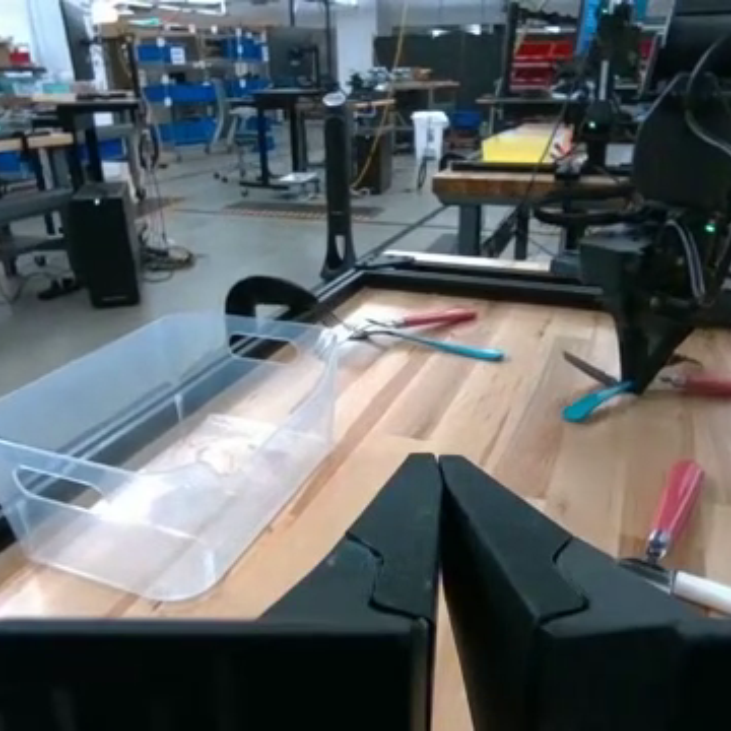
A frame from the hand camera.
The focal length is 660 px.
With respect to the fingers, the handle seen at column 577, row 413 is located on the right.
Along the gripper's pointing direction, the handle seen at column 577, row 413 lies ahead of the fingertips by 14.3 inches.
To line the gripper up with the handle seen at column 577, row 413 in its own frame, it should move 5.4 inches to the right and 5.7 inches down.
